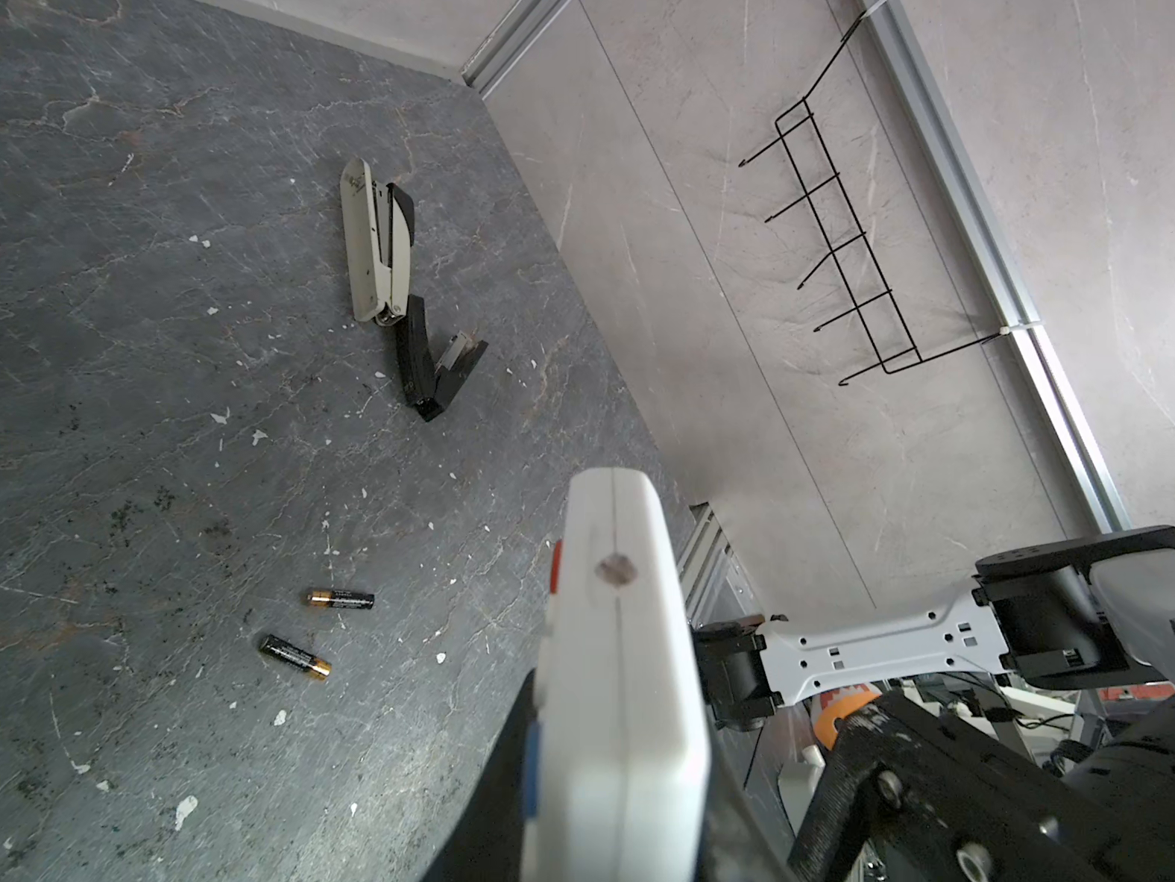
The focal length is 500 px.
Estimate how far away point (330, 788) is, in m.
0.310
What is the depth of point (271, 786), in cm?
28.9
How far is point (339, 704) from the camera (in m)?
0.329
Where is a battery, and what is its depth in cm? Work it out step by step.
Location: (273, 644)
Edge pixels: (263, 641), (329, 674)
Size in the image = √((329 - 263)² + (674 - 641)²) = 74 px
Real size ≈ 4.4 cm
Depth = focal length · real size / size in the image = 500 · 4.4 / 74 = 29.7 cm
